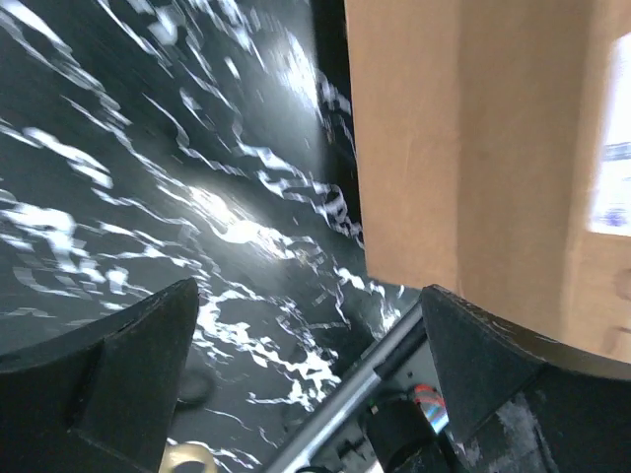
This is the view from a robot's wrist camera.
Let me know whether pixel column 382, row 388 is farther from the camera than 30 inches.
no

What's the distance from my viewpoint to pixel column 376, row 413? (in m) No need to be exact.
Somewhere near 0.39 meters.

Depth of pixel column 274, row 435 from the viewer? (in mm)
About 394 millimeters.

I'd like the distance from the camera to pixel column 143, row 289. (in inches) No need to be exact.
Depth: 12 inches.

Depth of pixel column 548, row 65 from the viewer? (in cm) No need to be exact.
Looks like 16 centimeters.

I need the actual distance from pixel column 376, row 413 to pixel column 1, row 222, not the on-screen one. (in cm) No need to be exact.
The distance is about 36 centimeters.

